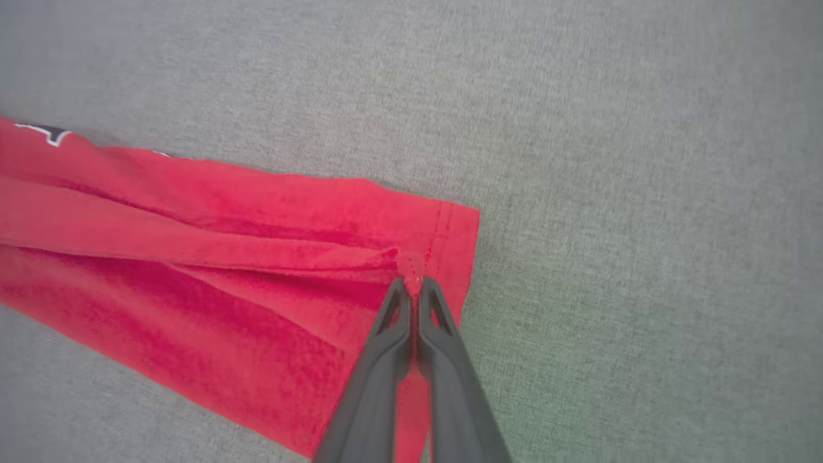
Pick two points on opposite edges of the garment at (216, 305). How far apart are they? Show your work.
True size ≈ 11.7 cm
Edges: (200, 404), (240, 167)
Size in pixels = sqrt((240 - 200)^2 + (404 - 167)^2) = 240 px
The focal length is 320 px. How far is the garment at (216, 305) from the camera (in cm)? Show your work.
Distance from the camera = focal length * true size / size in pixels = 320 * 11.7 / 240 = 15.6 cm
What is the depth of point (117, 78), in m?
0.208
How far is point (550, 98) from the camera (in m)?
0.168
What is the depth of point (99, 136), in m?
0.197
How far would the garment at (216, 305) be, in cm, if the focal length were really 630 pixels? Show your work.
Distance from the camera = focal length * true size / size in pixels = 630 * 11.7 / 240 = 30.7 cm
